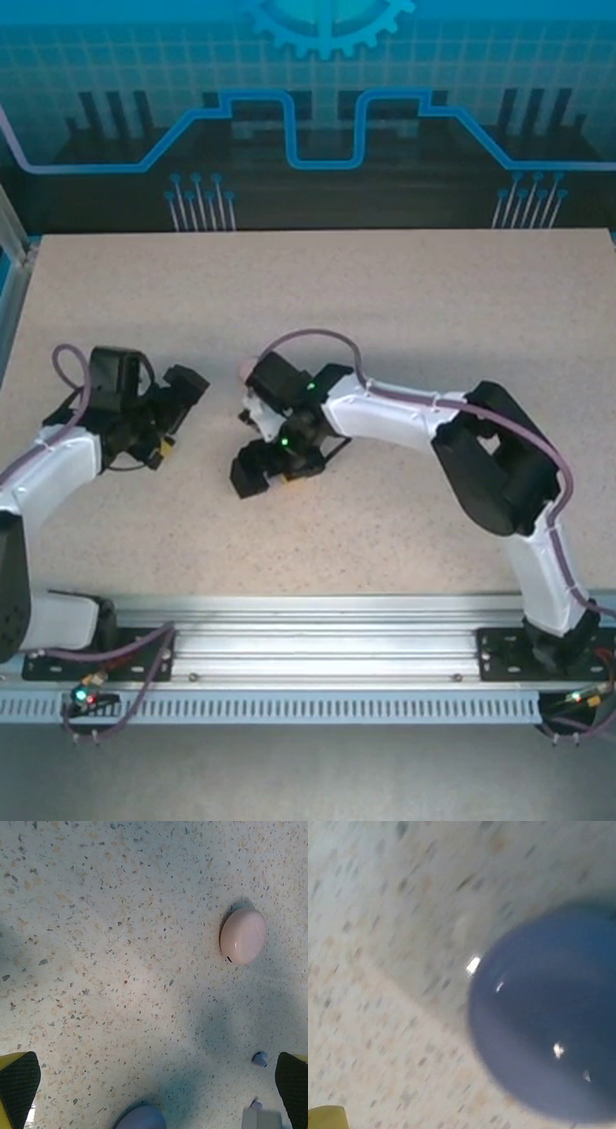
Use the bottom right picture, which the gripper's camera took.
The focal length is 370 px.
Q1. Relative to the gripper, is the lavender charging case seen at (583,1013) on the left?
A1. nope

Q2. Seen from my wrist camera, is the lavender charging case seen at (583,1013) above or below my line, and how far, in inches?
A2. up 1.3 inches

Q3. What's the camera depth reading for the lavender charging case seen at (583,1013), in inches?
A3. 3.1 inches

